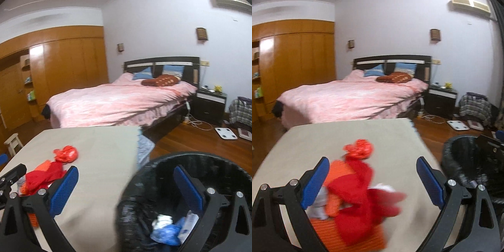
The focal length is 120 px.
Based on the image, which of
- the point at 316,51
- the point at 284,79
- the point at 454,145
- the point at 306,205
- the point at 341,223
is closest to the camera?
the point at 306,205

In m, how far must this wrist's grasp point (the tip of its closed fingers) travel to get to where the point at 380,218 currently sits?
0.114

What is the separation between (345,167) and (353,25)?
11.797ft

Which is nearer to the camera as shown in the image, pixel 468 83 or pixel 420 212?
pixel 420 212

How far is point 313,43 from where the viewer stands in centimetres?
236.8

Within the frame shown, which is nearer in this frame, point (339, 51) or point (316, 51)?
point (316, 51)

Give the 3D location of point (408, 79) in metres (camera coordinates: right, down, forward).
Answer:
(0.507, -0.756, 1.811)

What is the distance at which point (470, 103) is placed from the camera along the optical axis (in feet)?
4.893

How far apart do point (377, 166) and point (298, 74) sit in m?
3.278

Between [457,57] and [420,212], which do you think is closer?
[420,212]

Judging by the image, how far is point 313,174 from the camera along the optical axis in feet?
0.244

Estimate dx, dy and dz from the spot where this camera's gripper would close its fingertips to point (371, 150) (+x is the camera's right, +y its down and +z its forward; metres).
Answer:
(-0.013, 0.031, 0.200)

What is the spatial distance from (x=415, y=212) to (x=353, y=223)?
0.117 m

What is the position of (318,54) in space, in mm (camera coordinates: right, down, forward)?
(-1678, -2080, 2679)

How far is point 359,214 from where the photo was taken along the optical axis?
0.150 metres

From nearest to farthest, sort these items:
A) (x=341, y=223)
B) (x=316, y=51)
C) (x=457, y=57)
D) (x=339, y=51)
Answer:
(x=341, y=223) < (x=457, y=57) < (x=316, y=51) < (x=339, y=51)

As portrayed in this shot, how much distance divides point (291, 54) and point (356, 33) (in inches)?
70.04

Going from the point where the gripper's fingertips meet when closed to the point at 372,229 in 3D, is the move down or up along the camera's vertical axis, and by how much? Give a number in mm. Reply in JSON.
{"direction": "down", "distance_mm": 128}

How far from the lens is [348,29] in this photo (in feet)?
8.192

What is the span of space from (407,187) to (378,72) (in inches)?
95.40

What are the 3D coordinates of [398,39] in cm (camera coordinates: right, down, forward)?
(45.6, -181.0, 199.9)

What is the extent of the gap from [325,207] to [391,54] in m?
2.714

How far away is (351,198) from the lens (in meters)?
0.156

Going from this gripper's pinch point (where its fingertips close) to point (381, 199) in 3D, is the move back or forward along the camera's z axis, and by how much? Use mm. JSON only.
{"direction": "forward", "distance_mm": 37}

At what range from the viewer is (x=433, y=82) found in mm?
2005

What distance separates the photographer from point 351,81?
2.165 meters

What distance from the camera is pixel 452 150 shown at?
1.128ft
